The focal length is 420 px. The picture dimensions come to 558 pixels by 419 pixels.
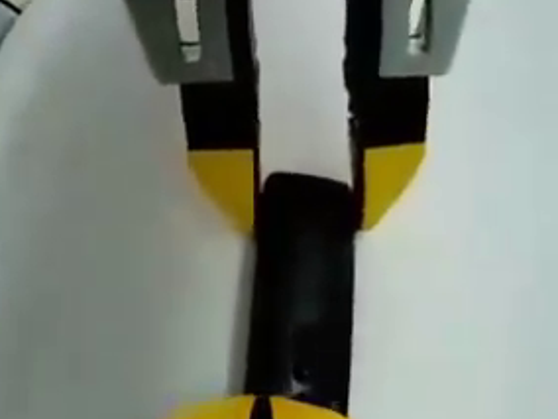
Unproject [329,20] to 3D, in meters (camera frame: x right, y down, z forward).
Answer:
(0.029, -0.104, 0.211)

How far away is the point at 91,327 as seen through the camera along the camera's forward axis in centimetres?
15.1

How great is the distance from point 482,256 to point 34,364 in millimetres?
197

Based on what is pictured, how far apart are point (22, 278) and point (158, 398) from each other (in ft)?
0.260

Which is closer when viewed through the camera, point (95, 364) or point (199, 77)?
point (199, 77)

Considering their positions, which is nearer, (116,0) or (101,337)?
(101,337)

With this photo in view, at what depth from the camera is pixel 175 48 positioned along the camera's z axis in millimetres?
105

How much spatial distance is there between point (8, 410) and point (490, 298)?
21.2 centimetres

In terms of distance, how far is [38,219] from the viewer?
0.165 meters

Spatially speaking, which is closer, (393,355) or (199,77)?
(199,77)

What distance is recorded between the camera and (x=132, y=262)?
0.161 metres

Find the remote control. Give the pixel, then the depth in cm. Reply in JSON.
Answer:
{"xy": [299, 290], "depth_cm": 14.3}

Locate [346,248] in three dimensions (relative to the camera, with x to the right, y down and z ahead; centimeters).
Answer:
(2.6, 1.5, 15.5)

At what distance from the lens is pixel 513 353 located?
15.2cm

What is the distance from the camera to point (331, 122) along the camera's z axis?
18.7 centimetres

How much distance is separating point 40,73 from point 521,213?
26.1cm

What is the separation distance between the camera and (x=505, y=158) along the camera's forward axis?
185 millimetres

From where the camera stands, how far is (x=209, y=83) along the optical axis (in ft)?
0.371
